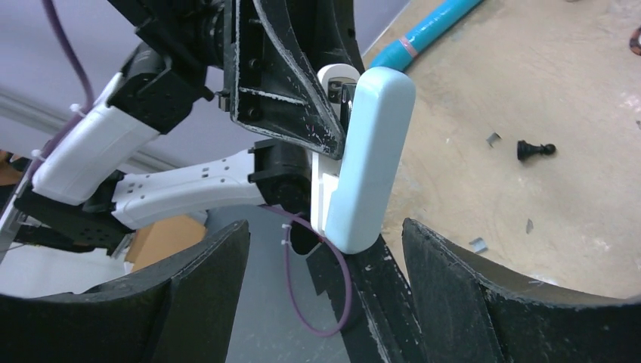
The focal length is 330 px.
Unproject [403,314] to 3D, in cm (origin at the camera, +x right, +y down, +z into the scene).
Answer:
(8.7, 14.5, 37.1)

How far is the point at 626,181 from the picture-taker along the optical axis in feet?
0.90

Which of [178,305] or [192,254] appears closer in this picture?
[178,305]

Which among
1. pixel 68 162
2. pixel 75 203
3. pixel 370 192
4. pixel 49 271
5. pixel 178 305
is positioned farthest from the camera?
pixel 49 271

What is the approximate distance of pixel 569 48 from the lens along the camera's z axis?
0.35 metres

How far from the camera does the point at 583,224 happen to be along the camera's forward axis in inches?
11.25

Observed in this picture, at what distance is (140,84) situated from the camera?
28.0 centimetres

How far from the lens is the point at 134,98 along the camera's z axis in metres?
0.29

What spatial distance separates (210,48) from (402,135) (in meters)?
0.17

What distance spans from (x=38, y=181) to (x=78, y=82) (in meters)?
0.30

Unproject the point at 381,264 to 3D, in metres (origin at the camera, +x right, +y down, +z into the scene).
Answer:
(0.070, 0.099, 0.418)

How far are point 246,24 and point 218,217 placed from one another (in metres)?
0.66

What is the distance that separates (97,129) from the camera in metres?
0.32

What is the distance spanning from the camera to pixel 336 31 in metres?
0.21

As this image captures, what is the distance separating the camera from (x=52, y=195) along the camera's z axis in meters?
0.37

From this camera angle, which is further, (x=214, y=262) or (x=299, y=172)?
(x=299, y=172)

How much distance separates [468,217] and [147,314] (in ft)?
1.15

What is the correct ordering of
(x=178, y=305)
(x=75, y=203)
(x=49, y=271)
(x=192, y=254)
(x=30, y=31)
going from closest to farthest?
(x=178, y=305) < (x=192, y=254) < (x=75, y=203) < (x=30, y=31) < (x=49, y=271)

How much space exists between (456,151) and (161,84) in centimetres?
32.9

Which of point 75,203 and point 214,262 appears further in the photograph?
point 75,203

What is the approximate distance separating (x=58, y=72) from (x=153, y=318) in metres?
0.67

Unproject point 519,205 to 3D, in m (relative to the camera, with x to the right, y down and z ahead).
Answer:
(0.195, 0.019, 0.329)

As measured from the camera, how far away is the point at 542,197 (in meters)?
0.32
